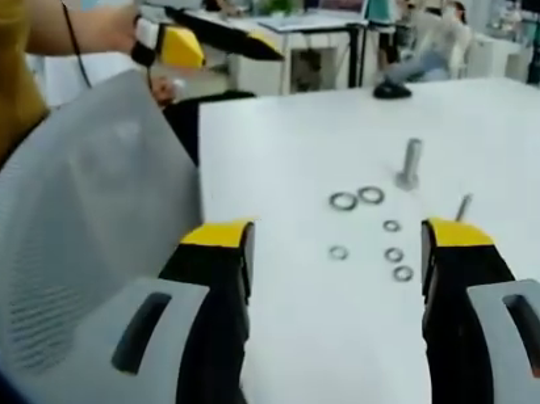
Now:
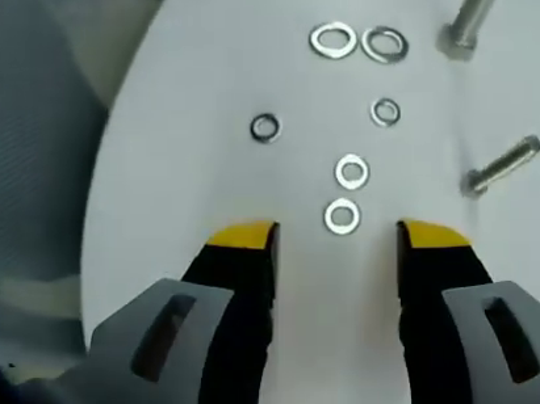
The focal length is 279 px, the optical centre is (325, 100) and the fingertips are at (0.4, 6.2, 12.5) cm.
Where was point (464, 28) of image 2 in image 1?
[409, 171]
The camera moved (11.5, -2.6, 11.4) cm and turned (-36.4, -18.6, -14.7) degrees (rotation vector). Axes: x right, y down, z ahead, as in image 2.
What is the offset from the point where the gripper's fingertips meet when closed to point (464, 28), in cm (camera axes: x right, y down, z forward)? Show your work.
Same point in image 1: (409, 171)
Lens distortion: too large to triangulate
Estimated depth ≈ 17.6 cm
Right of the camera ≈ 9.8 cm
Down from the camera ≈ -5.1 cm
Offset = (right, down, depth) - fingertips = (9.8, -5.1, 17.6) - (0.4, 6.2, 12.5) = (9.4, -11.3, 5.1) cm
Between the fingers? no
